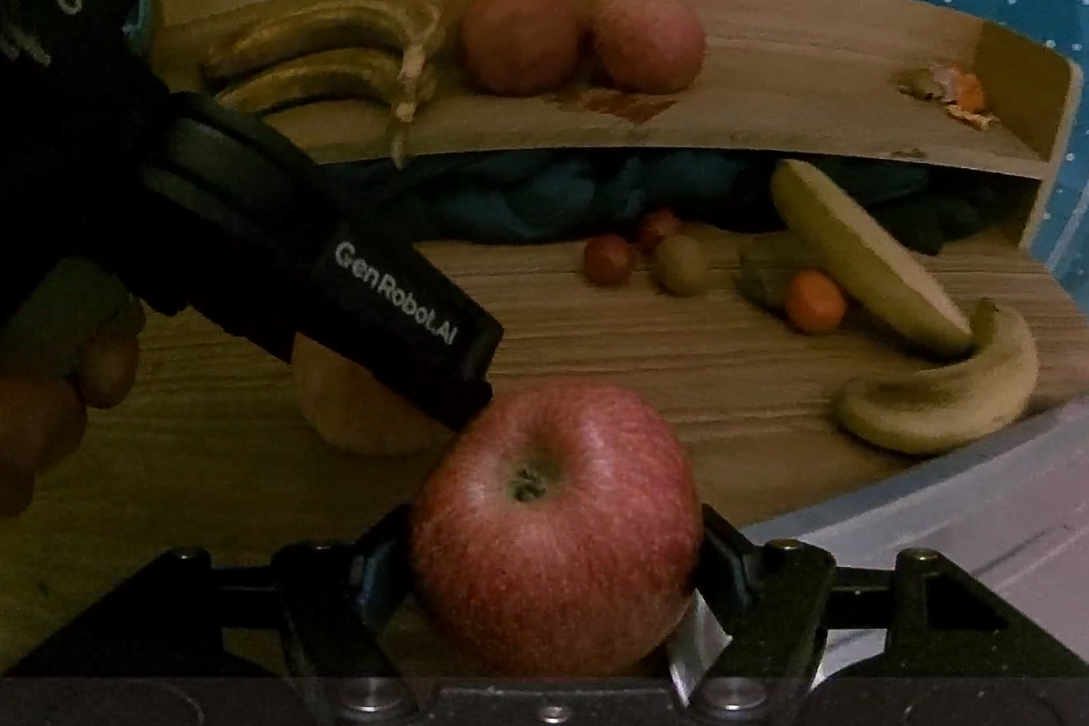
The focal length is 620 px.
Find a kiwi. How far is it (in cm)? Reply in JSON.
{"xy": [681, 263], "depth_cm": 28.1}
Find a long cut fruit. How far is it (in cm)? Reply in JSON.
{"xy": [868, 255], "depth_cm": 23.8}
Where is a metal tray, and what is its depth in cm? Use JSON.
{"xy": [1043, 526], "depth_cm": 18.0}
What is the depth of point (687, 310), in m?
0.284
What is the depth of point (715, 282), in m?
0.300
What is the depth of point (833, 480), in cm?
21.0
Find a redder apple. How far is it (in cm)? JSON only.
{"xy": [556, 533], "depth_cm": 10.2}
